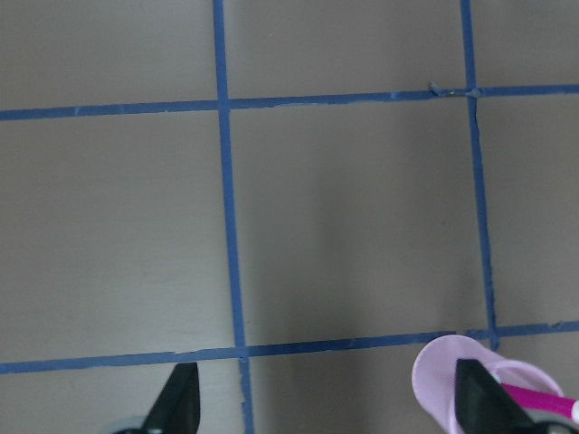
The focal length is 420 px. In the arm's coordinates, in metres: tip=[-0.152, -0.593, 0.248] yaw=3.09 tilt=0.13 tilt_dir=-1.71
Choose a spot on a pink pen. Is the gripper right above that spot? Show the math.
Pink pen: pixel (531, 400)
Going straight down, the gripper lands at: (304, 281)
Offset right in the image ≈ 0.165 m
Offset up in the image ≈ -0.080 m
Image right, in the arm's axes = (cos(yaw), sin(yaw)) = (cos(3.09), sin(3.09)) = (-0.999, 0.052)
Image up, in the arm's axes = (-sin(yaw), cos(yaw)) = (-0.052, -0.999)
Move = offset right × image right + offset up × image up = 0.165 × (-0.999, 0.052) + (-0.080) × (-0.052, -0.999) = (-0.161, 0.089) m
New position = tip + move = (-0.152, -0.593) + (-0.161, 0.089) = (-0.313, -0.504) m
Distance to move = √((-0.161)² + 0.089²) = 0.184 m
Lined up (within 0.02 m)? 0.184 ≥ 0.02, so no
